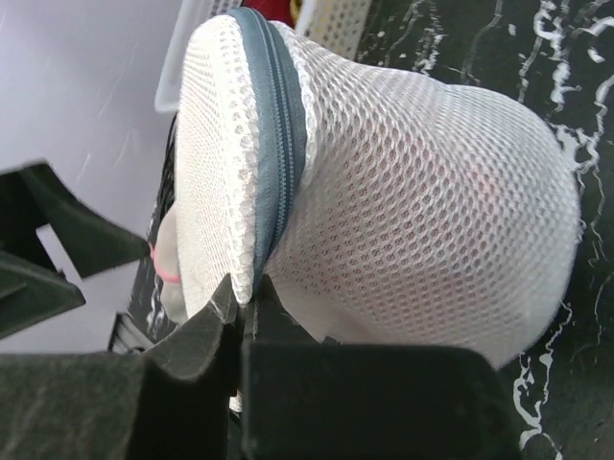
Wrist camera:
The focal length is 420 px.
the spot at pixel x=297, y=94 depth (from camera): 115 mm
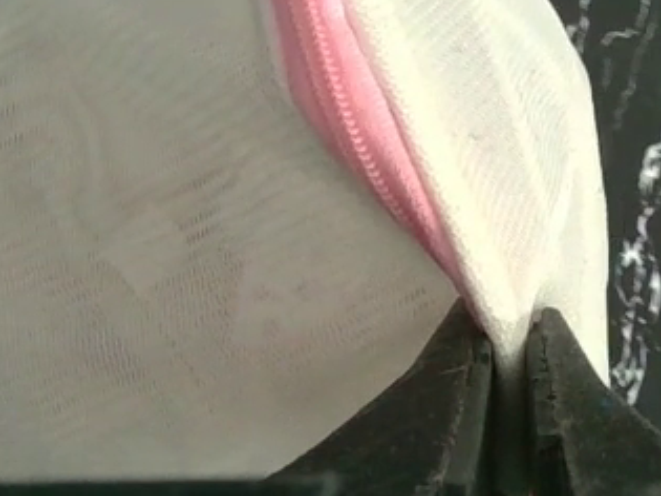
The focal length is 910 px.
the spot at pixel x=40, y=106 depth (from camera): 167 mm
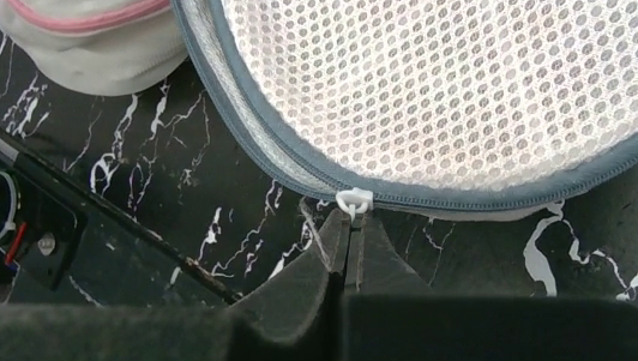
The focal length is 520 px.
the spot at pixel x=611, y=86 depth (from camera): 128 mm
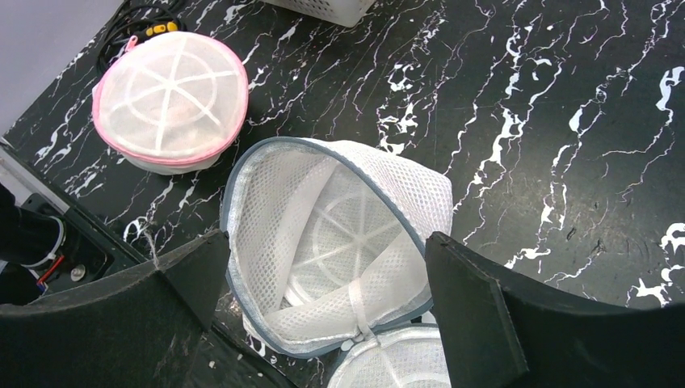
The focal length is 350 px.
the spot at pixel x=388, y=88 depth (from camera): 403 mm
